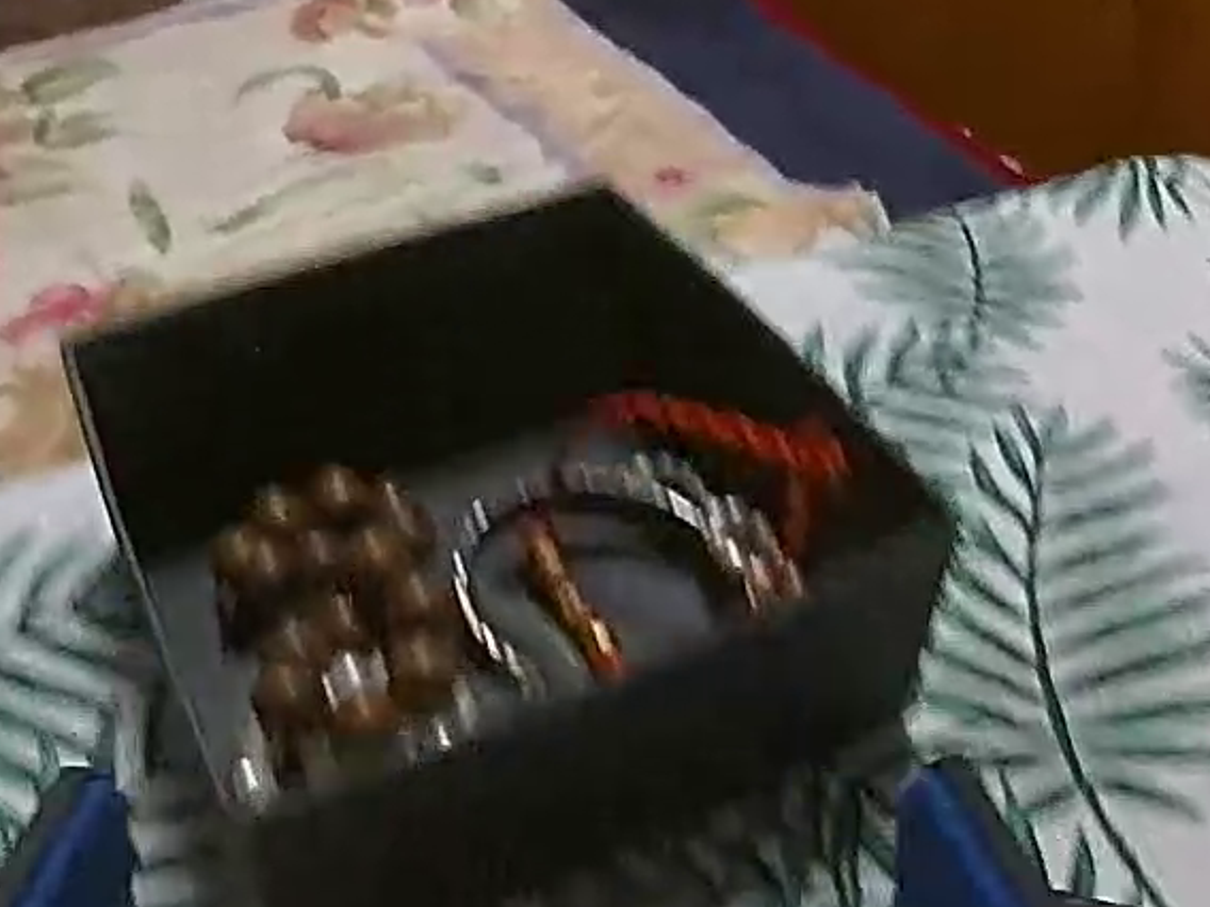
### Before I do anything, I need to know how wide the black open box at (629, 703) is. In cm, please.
Roughly 14.5 cm.

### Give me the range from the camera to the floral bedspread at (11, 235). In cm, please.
Roughly 98.7 cm.

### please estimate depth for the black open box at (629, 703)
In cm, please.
Roughly 19.4 cm.

